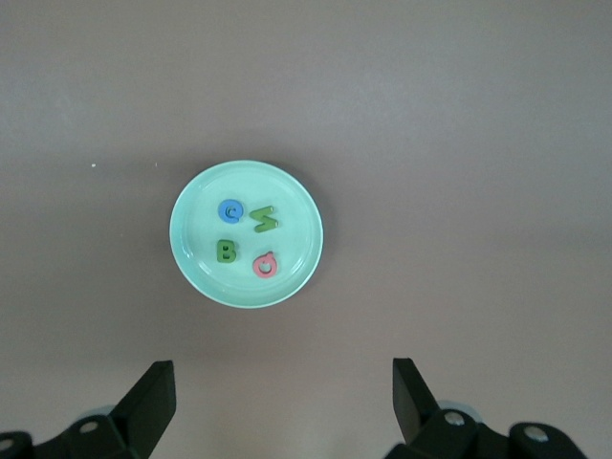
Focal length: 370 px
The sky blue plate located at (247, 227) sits 0.495 metres from the camera.
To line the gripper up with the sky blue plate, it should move 0.068 metres left and 0.026 metres up.
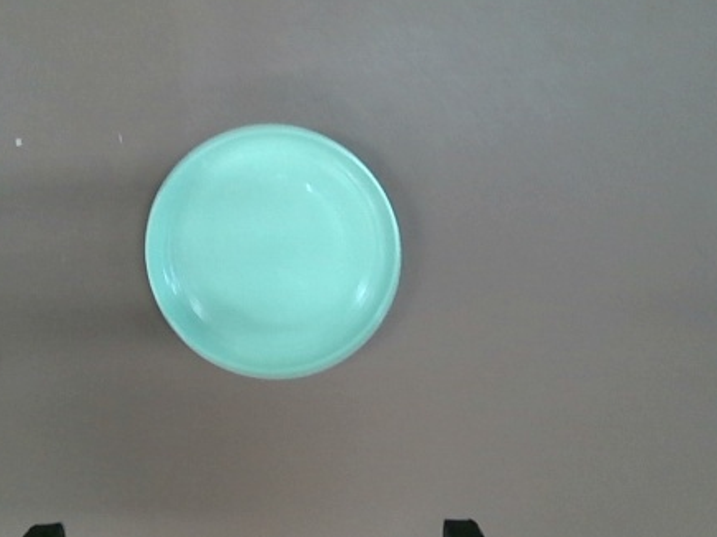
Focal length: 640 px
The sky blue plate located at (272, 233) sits 0.512 metres from the camera.
